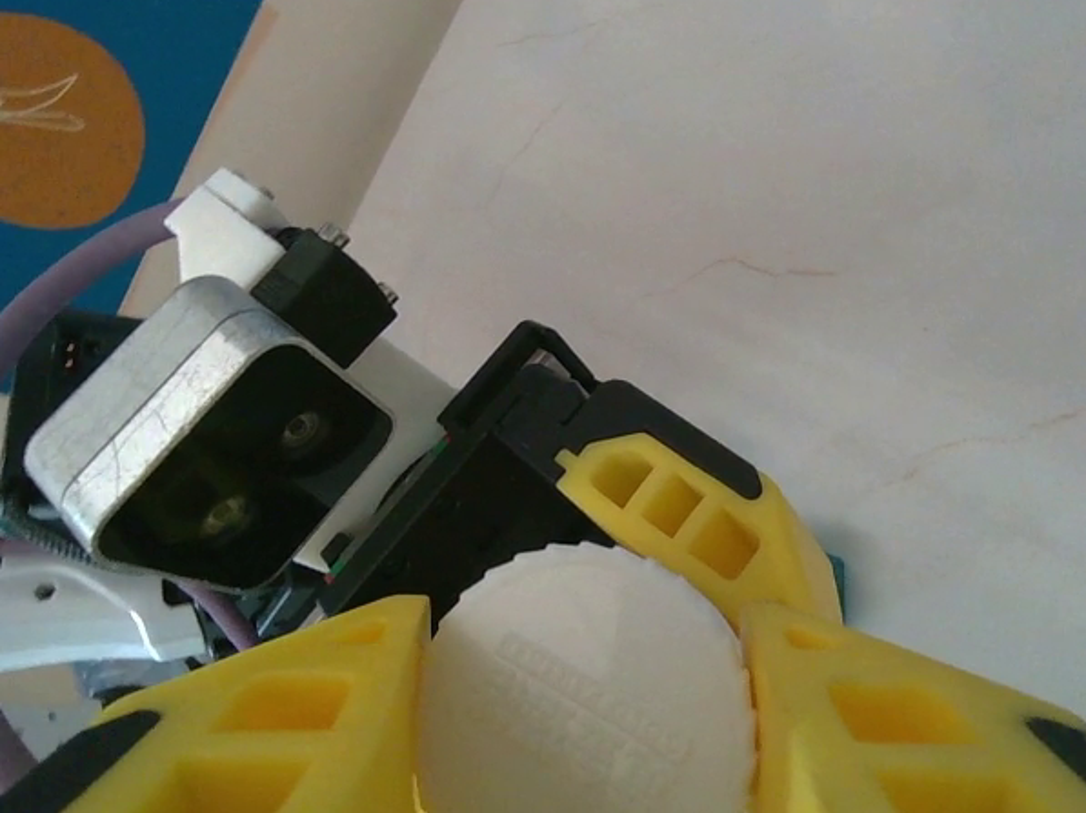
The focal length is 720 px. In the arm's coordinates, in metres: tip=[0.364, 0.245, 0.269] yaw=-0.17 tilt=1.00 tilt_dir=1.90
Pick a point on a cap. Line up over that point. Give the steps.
Cap: pixel (592, 690)
Where the gripper would land: (588, 635)
Gap right in the image ≈ 0.009 m
Gap up in the image ≈ -0.006 m
Image right, in the arm's axes = (cos(yaw), sin(yaw)) = (cos(-0.17), sin(-0.17)) = (0.986, -0.169)
Image up, in the arm's axes = (-sin(yaw), cos(yaw)) = (0.169, 0.986)
Move = gap right × image right + gap up × image up = 0.009 × (0.986, -0.169) + (-0.006) × (0.169, 0.986) = (0.008, -0.007) m
Goal = tip + move = (0.364, 0.245) + (0.008, -0.007) = (0.372, 0.238) m
Length of the move = √(0.008² + (-0.007)²) = 0.011 m
Lined up already (within 0.02 m)? 0.011 < 0.02, so yes
